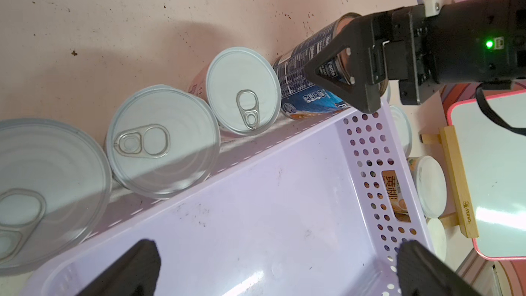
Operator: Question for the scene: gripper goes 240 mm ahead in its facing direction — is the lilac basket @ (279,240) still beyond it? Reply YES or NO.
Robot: NO
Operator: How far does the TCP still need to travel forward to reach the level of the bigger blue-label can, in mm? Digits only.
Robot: 182
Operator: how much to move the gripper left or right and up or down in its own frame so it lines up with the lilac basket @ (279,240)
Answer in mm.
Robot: right: 3, down: 161
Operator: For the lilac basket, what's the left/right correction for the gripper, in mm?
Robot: right: 3
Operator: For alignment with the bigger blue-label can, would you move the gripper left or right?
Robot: right
